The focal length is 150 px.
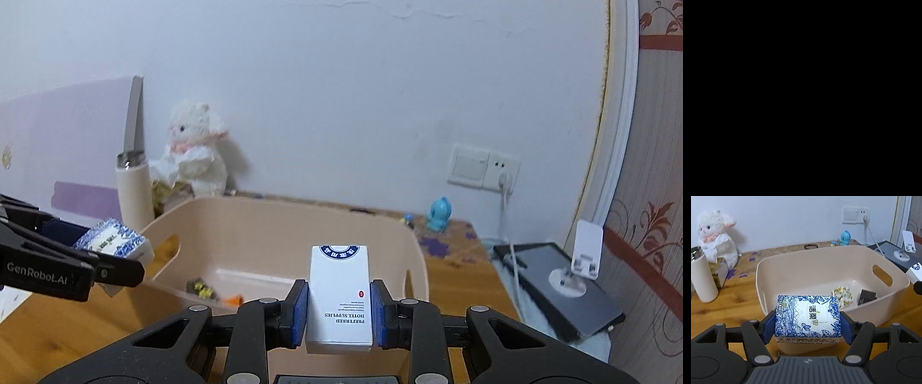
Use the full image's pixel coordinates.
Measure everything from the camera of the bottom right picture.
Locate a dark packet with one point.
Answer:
(867,298)

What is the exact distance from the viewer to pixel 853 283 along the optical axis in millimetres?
442

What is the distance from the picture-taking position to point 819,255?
14.95 inches

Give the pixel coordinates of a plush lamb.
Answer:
[717,237]

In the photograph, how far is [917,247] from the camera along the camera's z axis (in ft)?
2.384

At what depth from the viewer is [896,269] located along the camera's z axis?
0.306 meters

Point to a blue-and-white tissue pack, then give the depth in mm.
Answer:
[808, 318], 137 mm

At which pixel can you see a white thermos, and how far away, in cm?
(701, 279), 33.5 cm

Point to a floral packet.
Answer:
[844, 295]

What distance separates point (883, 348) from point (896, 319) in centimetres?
10.0

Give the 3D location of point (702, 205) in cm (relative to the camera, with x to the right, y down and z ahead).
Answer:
(-40.9, -31.6, 43.3)

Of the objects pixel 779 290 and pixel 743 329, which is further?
pixel 779 290

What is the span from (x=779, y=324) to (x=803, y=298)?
0.034 m

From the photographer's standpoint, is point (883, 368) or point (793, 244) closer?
point (883, 368)

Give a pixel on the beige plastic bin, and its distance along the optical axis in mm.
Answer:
[898, 277], 303 mm

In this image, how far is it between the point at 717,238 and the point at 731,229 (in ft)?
0.421

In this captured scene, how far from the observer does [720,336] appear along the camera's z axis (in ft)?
0.254

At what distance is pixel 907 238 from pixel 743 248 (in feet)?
2.513

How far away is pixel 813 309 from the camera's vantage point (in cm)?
14.2

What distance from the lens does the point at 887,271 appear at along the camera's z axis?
33.6 cm

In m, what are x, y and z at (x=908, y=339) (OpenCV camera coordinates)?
(0.063, 0.032, 0.077)

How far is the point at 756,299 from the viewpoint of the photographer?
39.9 cm

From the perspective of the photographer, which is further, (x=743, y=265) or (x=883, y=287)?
(x=743, y=265)
